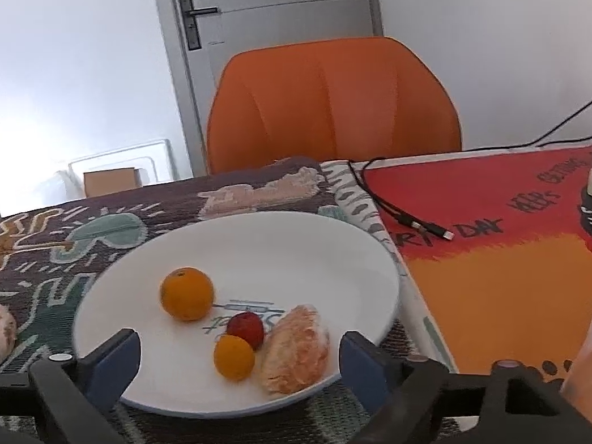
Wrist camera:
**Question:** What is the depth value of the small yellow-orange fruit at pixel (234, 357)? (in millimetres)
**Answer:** 233 millimetres

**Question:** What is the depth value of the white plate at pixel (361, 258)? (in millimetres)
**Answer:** 274 millimetres

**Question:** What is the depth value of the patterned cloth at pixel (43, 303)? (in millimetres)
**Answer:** 345 millimetres

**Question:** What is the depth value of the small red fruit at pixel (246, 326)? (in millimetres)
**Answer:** 249 millimetres

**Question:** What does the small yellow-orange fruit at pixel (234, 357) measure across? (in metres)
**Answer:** 0.025 metres

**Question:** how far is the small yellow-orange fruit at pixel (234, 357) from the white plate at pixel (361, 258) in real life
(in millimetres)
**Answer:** 108 millimetres

